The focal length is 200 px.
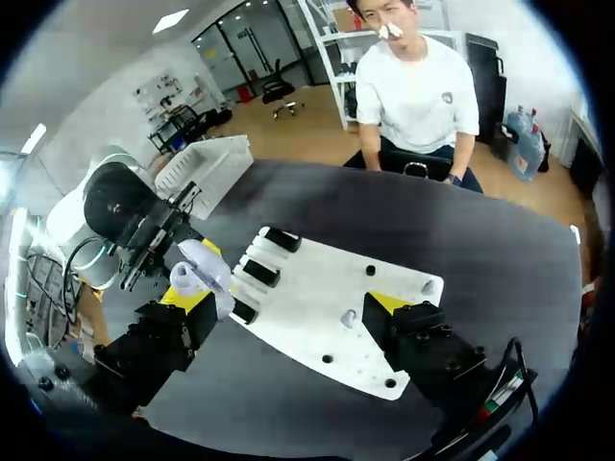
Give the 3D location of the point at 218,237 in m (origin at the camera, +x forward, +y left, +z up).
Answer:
(0.394, 0.158, -0.028)

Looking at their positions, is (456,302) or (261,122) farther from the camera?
(261,122)

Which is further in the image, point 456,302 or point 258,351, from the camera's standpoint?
point 258,351

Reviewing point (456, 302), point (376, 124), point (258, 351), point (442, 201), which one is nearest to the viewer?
point (456, 302)

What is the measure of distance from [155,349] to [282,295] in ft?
0.749

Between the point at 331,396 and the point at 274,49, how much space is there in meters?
4.380

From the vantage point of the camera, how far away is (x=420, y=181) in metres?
0.306

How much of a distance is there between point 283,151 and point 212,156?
1432 mm

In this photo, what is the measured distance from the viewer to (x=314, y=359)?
0.657 ft

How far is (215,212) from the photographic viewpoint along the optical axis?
450 mm

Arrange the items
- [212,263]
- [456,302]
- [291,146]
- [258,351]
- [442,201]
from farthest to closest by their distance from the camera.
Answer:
[291,146] > [442,201] > [258,351] > [456,302] > [212,263]

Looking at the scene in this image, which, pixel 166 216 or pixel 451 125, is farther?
pixel 451 125

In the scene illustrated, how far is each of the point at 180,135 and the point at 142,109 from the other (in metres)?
1.105

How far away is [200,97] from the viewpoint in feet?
11.036

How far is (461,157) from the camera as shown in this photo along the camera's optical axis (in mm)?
529

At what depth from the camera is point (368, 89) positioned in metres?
0.614

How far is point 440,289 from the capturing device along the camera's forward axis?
0.636ft

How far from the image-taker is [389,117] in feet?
2.194

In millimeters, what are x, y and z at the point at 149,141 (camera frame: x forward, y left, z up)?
(2790, 2691, 1510)

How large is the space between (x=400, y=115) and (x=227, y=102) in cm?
457.0

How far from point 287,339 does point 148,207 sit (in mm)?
220

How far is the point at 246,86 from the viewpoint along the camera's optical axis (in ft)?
11.821

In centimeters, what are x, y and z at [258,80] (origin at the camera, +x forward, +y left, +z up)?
(344.8, 80.4, 302.4)
